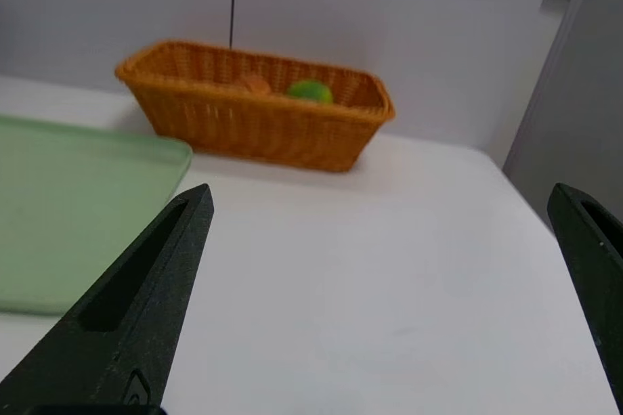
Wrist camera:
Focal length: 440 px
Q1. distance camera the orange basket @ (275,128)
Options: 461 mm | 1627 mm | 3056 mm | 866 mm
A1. 461 mm

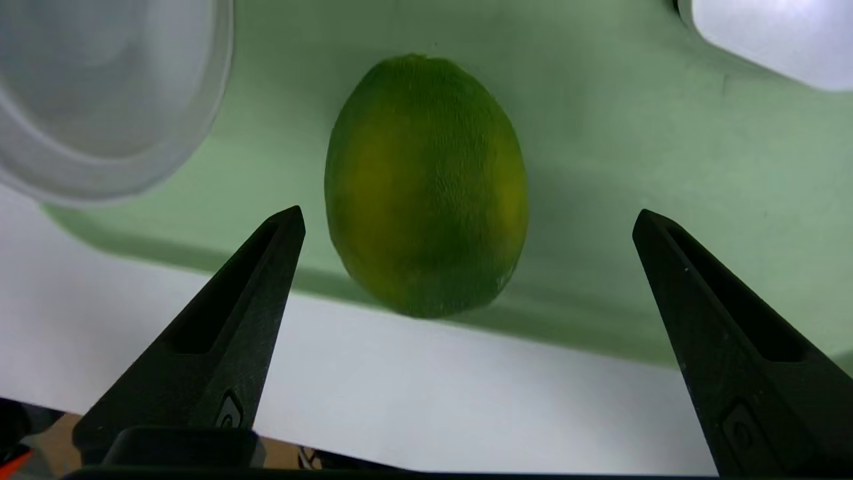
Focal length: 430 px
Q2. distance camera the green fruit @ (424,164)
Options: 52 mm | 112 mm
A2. 112 mm

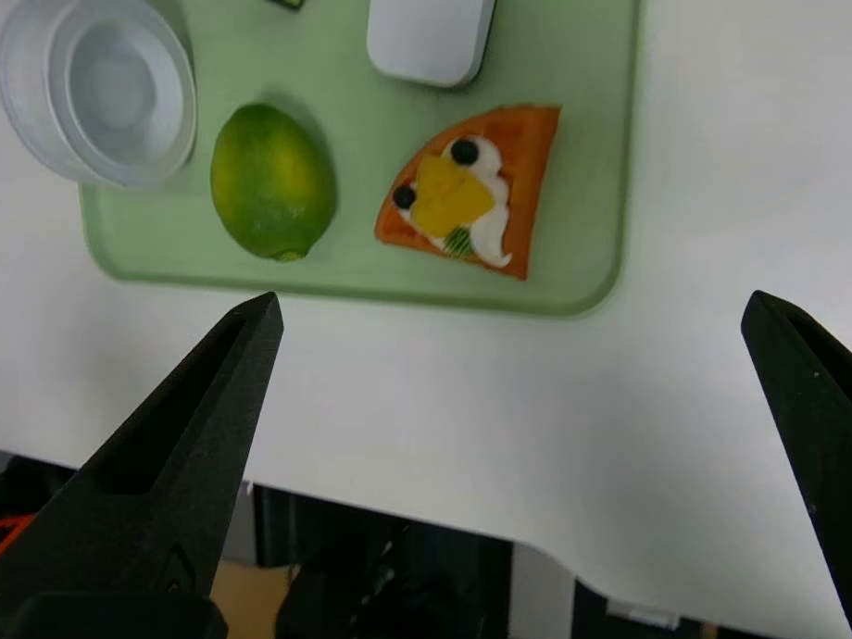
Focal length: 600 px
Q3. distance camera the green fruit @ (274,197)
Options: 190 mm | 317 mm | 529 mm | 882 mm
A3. 317 mm

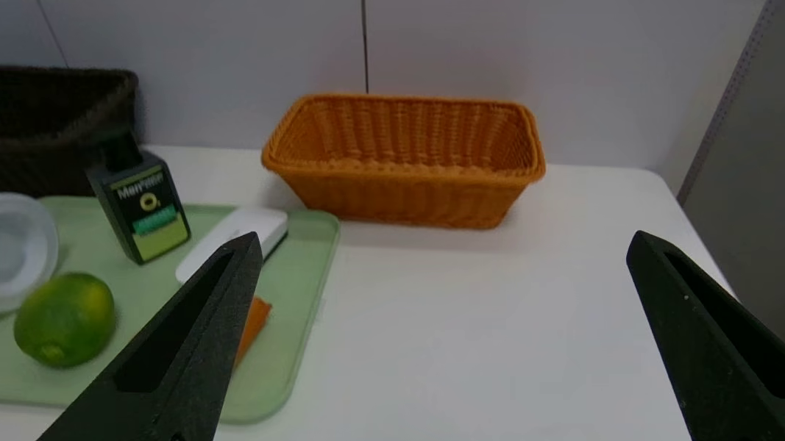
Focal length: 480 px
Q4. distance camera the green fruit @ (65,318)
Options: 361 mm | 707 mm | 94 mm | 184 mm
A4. 361 mm

